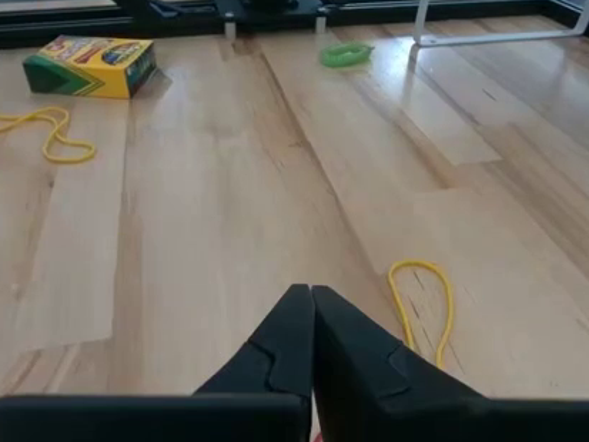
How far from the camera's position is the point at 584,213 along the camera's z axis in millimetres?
301

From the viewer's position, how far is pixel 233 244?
267mm

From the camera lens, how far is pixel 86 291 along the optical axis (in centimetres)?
23.6

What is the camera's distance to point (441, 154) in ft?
1.14

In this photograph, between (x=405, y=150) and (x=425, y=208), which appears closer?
(x=425, y=208)

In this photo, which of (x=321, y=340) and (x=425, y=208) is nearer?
(x=321, y=340)

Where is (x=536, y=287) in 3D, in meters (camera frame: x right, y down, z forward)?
(0.129, 0.035, 0.250)

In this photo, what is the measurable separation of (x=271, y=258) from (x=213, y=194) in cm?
7.1

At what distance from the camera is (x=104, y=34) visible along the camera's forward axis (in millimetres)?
509

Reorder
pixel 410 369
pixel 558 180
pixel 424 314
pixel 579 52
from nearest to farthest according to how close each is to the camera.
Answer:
pixel 410 369 < pixel 424 314 < pixel 558 180 < pixel 579 52

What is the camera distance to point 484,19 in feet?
1.98

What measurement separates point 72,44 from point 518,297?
429 mm

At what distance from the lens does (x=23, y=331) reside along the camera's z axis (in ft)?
0.70

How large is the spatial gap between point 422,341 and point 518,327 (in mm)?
50

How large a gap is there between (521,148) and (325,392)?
0.33 metres

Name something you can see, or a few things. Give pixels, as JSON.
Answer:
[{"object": "loose band", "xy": [427, 300]}]

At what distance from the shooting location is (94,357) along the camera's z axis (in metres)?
0.21

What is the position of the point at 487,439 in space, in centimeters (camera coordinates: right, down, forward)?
(1.4, 1.6, 3.5)
